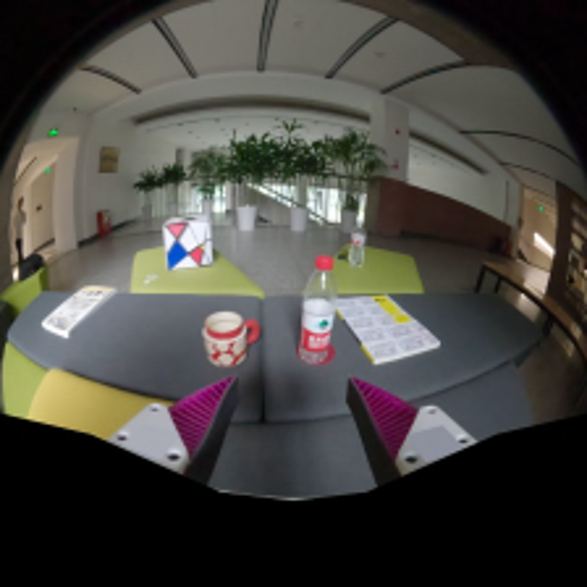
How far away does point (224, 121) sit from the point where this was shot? about 5081 mm
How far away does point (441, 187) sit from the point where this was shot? about 5781 mm
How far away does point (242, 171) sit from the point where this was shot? about 3144 mm
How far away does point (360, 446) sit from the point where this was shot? about 299 mm
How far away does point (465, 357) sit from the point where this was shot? about 495 mm
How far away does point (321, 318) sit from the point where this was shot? about 434 mm
